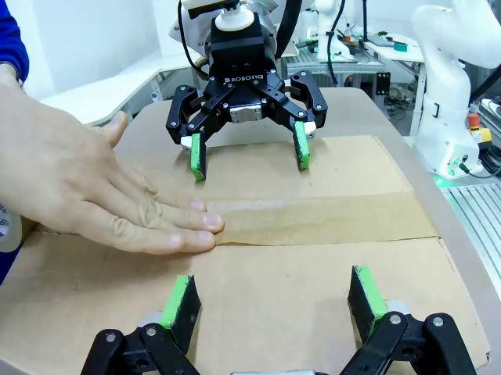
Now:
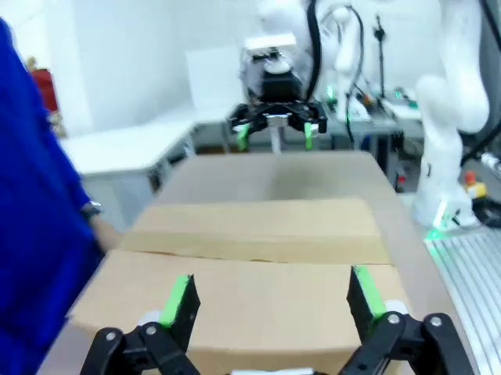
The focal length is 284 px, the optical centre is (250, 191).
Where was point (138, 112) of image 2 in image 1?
[103, 67]
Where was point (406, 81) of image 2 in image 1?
[390, 24]
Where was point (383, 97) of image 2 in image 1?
[366, 39]
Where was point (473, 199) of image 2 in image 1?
[479, 145]
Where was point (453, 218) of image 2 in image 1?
[460, 164]
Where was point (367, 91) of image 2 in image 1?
[348, 32]
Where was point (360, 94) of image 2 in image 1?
[341, 36]
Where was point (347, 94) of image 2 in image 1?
[328, 34]
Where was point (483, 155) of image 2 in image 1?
[483, 99]
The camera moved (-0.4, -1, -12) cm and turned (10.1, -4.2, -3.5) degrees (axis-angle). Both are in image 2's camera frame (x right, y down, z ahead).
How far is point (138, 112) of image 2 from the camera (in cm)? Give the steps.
Match in image 1: (103, 67)
Lens distortion: too large to triangulate
Estimated depth ≈ 210.1 cm
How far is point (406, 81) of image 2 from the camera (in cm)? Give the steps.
Match in image 1: (390, 24)
Lens distortion: too large to triangulate
Estimated depth ≈ 279.5 cm
